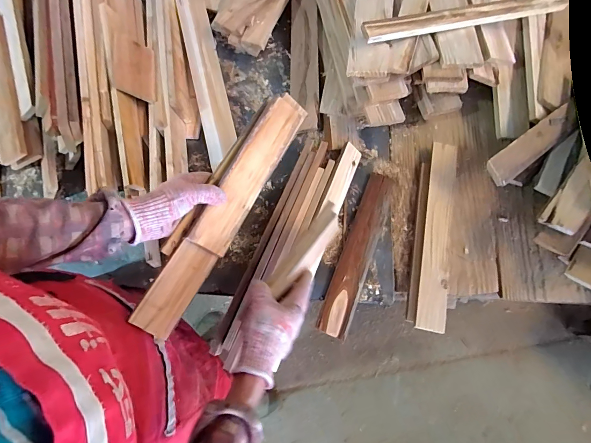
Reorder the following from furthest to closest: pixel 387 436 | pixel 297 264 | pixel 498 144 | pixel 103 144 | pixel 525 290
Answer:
pixel 387 436 → pixel 498 144 → pixel 525 290 → pixel 103 144 → pixel 297 264

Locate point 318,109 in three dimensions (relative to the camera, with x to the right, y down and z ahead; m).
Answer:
(0.054, -0.263, 0.754)

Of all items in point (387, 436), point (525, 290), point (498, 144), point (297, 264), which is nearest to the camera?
point (297, 264)

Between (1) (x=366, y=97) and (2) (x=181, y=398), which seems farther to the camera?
(1) (x=366, y=97)

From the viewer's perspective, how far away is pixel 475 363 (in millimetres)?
1225

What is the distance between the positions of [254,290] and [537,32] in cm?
82.7

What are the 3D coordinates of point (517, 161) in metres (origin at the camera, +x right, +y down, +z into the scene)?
(0.435, -0.117, 0.632)

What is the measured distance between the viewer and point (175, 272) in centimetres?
46.5

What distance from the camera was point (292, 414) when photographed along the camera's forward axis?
1.120 m

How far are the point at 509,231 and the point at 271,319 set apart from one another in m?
0.558

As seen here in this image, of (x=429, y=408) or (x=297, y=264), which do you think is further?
(x=429, y=408)

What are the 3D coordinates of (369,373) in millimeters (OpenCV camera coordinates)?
(272, 560, 1194)

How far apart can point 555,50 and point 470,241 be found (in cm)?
47.1

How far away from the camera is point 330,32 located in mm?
797

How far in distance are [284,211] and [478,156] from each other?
18.20 inches

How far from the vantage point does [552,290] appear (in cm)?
64.7

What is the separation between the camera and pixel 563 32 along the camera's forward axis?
0.728 metres

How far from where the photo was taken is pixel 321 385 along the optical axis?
1.177 metres

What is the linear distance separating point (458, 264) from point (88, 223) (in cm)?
65.0

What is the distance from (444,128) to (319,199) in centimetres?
36.2

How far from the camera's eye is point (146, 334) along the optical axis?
473 mm

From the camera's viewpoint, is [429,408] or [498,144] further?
[429,408]

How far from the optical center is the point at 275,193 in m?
0.717
